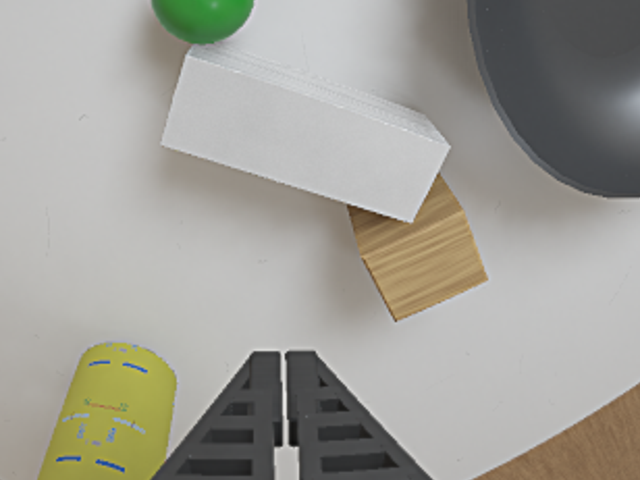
Operator: Checking: how far is the block at pixel (x=302, y=131) from the spot at pixel (x=71, y=275)? Round it.
Robot: around 7in
Operator: What depth does the camera see the can at pixel (x=102, y=445) at? Round it.
Robot: around 9in
Operator: How far away does the spot at pixel (x=142, y=327) sit from the point where this was shot? Round it.
Robot: around 12in
Operator: Determine whether the spot at pixel (x=383, y=420) or the spot at pixel (x=73, y=52) is closer to the camera.
Robot: the spot at pixel (x=73, y=52)
Operator: In this picture, how far from the camera is the block at pixel (x=302, y=131)? Round it.
Robot: around 8in
Operator: Check whether the spot at pixel (x=71, y=275) lies at a greater depth than the spot at pixel (x=327, y=177).
Robot: yep
Operator: Can you tell if the spot at pixel (x=42, y=273) is closer to the camera than the spot at pixel (x=36, y=94)?
Robot: nope
